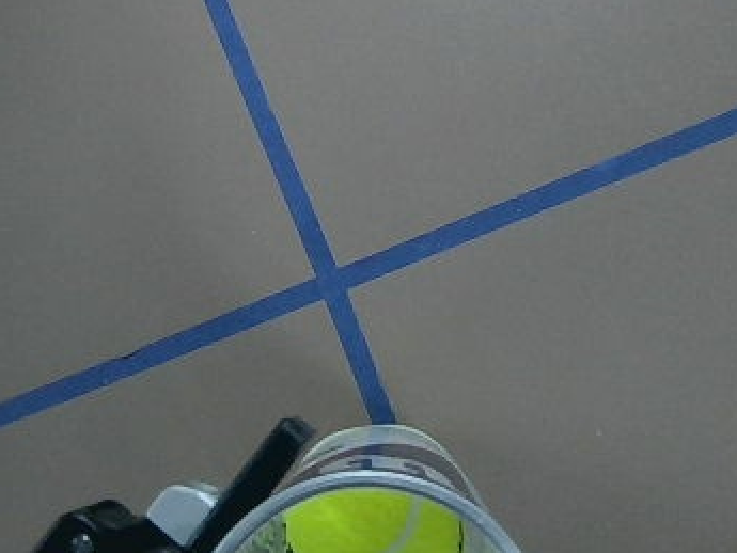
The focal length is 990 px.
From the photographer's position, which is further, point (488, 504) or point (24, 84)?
point (24, 84)

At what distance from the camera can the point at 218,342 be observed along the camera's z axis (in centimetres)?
42.7

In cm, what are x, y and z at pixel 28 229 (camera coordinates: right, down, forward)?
(-15.4, -2.1, 43.9)

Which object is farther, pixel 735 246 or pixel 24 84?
pixel 24 84

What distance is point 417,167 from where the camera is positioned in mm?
428

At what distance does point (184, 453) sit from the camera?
42.4cm

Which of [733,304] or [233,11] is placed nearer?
[733,304]

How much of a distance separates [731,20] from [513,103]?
0.10 m

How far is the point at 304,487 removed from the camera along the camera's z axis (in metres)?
0.24

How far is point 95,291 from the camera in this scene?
1.423ft

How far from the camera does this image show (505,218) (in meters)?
0.42

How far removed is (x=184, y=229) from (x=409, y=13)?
139mm

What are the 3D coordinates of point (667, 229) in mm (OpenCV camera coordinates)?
(123, -20, 417)

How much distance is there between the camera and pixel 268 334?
0.43 meters

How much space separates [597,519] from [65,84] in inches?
11.76

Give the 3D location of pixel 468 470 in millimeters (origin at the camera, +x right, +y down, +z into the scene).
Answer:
(41, 79, 415)

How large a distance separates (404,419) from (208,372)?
0.284ft

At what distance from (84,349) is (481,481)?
180 mm

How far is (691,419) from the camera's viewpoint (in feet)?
1.34

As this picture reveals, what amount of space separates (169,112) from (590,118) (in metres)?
0.18

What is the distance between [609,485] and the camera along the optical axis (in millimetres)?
410
